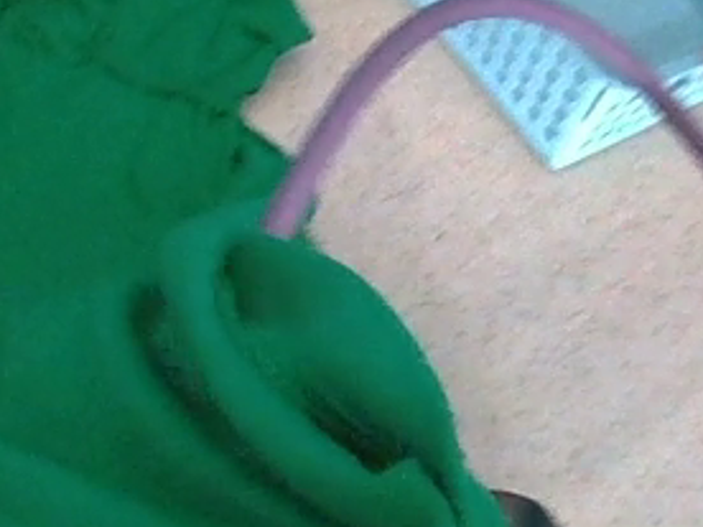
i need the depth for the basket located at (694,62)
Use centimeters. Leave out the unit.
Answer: 50.2
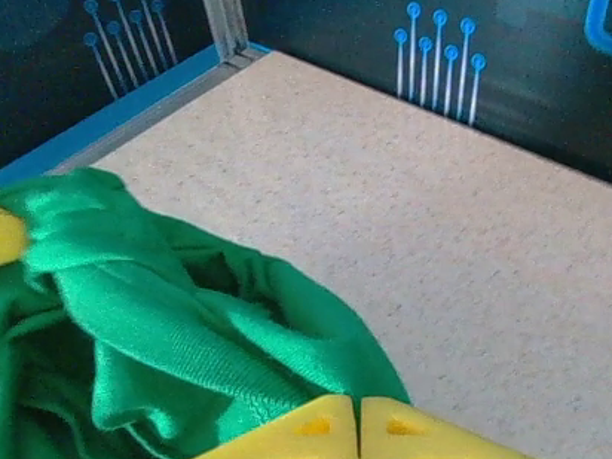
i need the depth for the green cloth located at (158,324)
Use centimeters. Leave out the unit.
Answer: 14.8
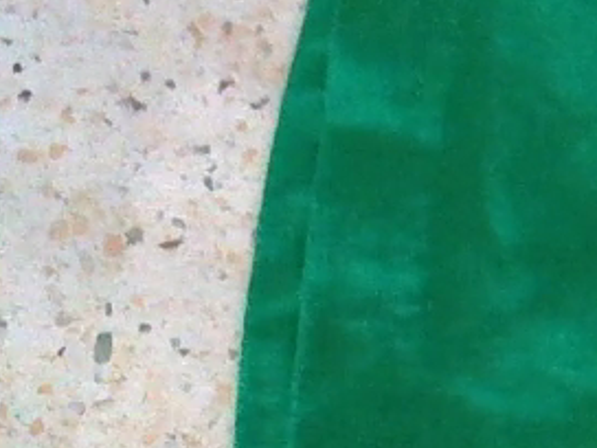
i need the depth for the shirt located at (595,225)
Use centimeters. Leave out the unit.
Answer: 13.8
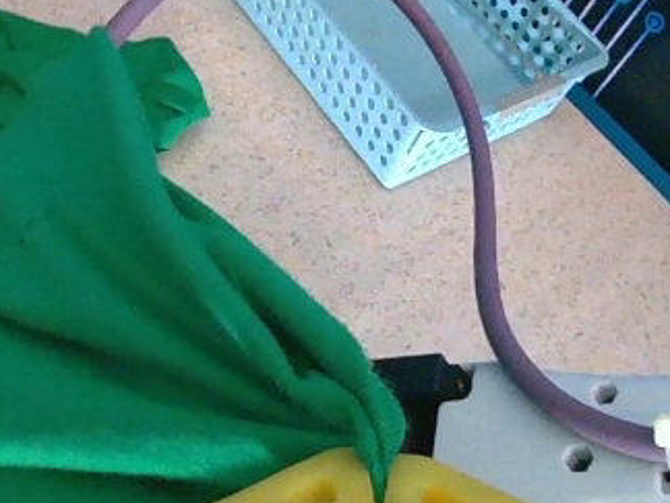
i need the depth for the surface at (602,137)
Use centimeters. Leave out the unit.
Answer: 69.1
